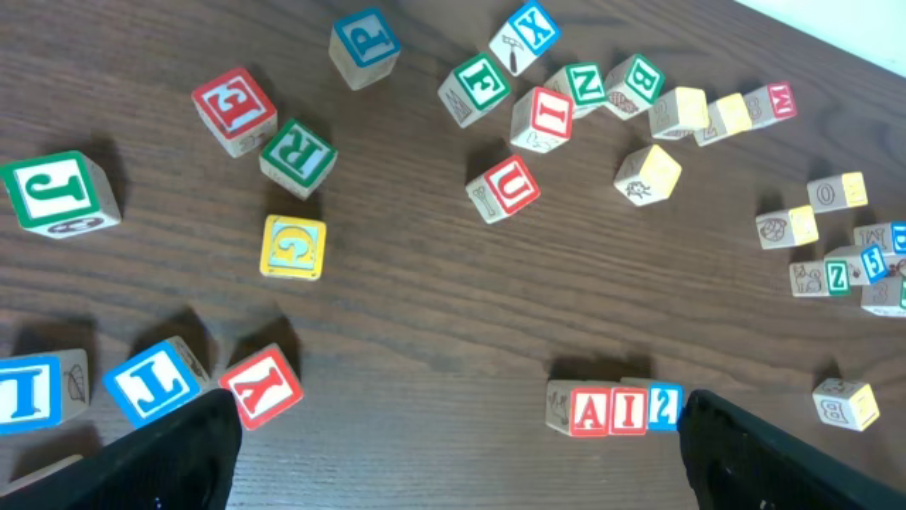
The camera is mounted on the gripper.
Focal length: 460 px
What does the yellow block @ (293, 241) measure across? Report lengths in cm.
3.0 cm or so.

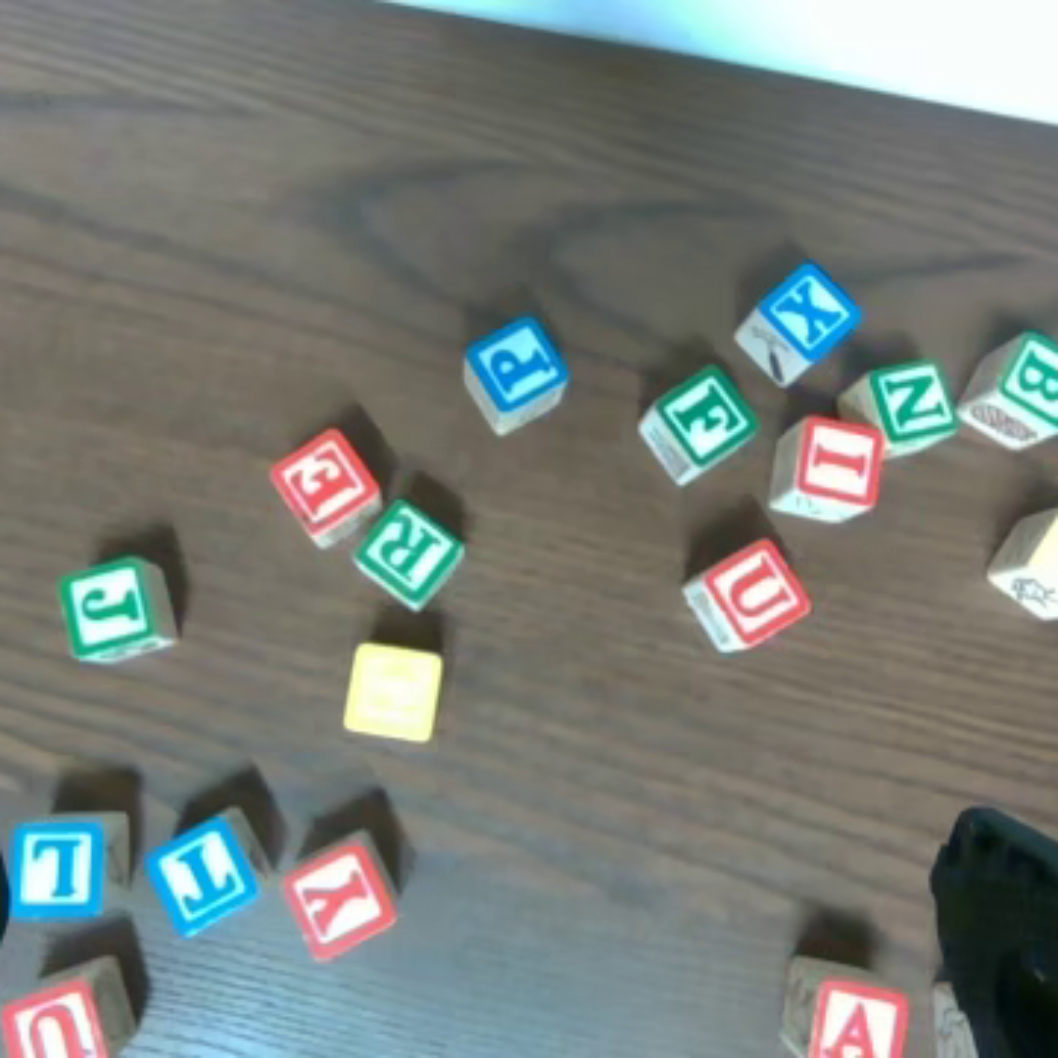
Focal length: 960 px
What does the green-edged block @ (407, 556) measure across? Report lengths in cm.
3.0 cm or so.

